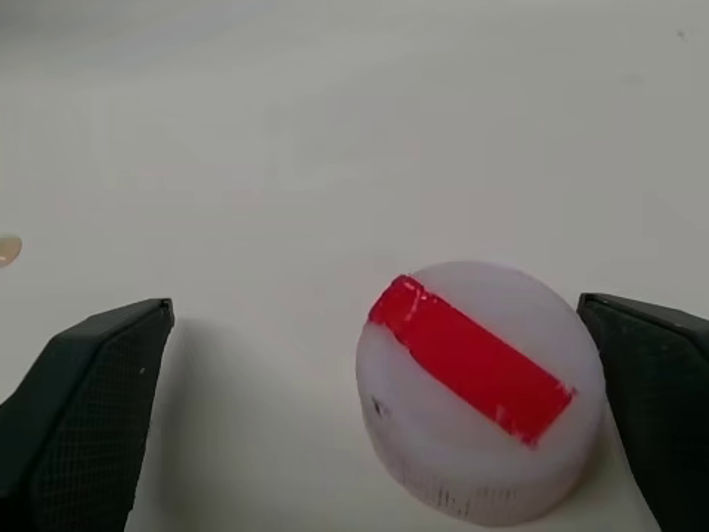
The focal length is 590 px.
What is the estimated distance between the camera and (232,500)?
9.1 centimetres

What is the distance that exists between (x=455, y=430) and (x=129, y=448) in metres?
0.04

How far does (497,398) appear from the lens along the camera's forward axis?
0.262 feet

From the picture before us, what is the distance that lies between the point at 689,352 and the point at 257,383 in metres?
0.07

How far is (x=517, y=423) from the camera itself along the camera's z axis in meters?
0.08

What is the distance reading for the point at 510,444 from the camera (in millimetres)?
78

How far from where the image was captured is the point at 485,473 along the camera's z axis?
0.08 metres

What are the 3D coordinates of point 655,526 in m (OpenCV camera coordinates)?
(0.045, 0.039, 0.089)

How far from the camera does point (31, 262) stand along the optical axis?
12.0cm

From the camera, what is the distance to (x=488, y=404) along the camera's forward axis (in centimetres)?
8.0

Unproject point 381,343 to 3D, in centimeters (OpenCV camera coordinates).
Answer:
(0.4, 1.1, 8.6)

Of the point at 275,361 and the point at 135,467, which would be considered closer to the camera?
the point at 135,467

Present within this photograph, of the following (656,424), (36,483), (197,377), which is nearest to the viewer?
(36,483)

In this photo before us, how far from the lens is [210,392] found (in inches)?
3.99

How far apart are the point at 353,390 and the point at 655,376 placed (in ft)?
0.15

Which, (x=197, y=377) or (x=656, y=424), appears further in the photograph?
(x=197, y=377)

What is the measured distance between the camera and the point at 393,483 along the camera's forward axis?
0.09m

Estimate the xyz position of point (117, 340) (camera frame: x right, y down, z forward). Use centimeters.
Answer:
(-3.2, 1.0, 7.6)

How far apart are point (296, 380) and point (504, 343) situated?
0.124ft

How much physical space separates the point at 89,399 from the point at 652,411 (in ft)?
0.23

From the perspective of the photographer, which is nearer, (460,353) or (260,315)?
(460,353)

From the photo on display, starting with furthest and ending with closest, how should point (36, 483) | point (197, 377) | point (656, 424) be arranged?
point (197, 377), point (656, 424), point (36, 483)

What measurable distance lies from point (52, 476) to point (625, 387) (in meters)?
0.07
